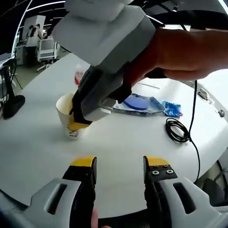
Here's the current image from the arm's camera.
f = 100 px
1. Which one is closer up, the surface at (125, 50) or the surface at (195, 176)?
surface at (125, 50)
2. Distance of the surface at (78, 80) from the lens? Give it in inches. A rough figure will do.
10
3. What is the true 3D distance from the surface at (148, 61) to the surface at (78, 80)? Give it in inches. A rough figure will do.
9
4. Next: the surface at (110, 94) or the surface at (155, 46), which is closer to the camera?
surface at (155, 46)
